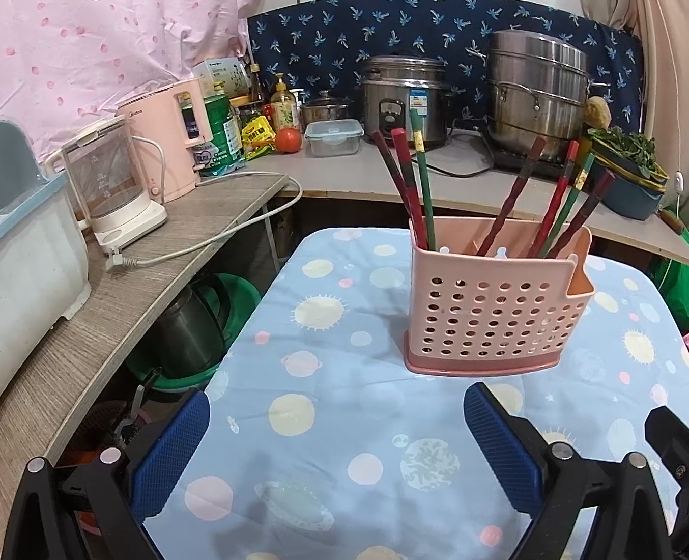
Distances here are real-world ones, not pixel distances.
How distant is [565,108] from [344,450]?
80.7 centimetres

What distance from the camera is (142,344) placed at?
0.514m

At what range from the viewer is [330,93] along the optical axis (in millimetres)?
1034

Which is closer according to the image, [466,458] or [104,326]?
[466,458]

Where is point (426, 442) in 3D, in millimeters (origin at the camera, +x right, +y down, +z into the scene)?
(75, 145, 247)

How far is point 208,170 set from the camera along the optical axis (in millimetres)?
713

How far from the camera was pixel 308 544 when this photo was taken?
0.592ft

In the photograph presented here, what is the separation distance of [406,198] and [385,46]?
38.72 inches

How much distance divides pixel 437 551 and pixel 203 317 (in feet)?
1.855

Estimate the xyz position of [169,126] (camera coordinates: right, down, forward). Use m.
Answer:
(-0.352, -0.318, 0.509)

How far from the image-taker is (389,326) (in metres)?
0.365

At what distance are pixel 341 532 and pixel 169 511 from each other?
6.30 inches

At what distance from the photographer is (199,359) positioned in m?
0.567

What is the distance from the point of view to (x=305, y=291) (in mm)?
427

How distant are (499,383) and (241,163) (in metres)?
0.772

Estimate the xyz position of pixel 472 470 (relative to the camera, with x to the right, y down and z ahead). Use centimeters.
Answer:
(11.4, 16.3, 21.9)

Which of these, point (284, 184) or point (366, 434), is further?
point (284, 184)

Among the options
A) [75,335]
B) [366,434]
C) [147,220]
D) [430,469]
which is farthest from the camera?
[147,220]

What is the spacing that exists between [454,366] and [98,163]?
2.133 feet

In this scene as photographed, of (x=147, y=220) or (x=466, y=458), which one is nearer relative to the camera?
(x=466, y=458)

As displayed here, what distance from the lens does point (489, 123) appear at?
69.5 cm

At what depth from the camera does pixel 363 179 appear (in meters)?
0.627

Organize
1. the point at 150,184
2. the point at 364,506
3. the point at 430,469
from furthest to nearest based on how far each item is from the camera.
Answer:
the point at 150,184, the point at 430,469, the point at 364,506
